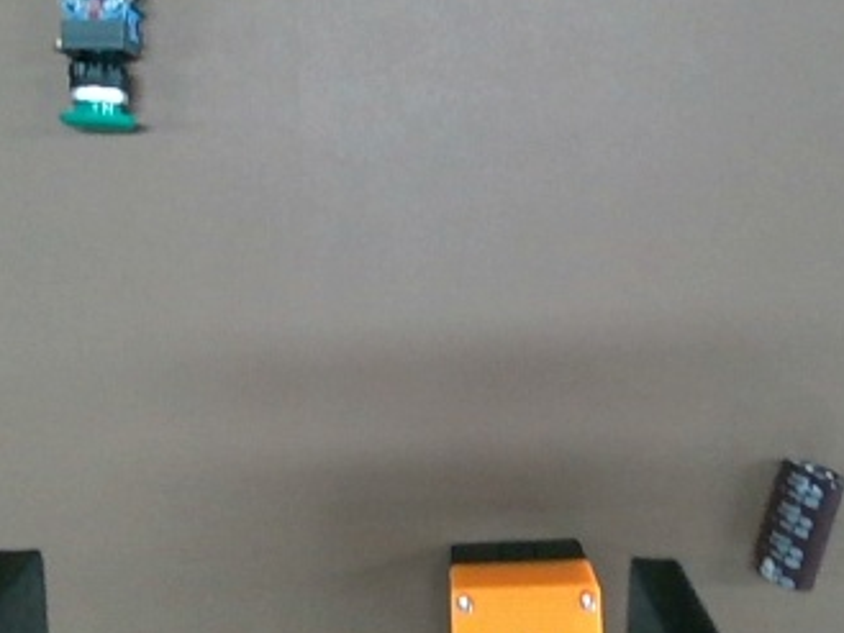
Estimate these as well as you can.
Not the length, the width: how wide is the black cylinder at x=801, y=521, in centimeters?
3 cm
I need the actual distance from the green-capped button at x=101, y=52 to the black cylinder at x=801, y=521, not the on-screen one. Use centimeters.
43 cm
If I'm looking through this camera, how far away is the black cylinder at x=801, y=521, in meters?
0.51 m
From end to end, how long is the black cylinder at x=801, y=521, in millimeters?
65 mm
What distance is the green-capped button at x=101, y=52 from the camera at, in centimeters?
50 cm
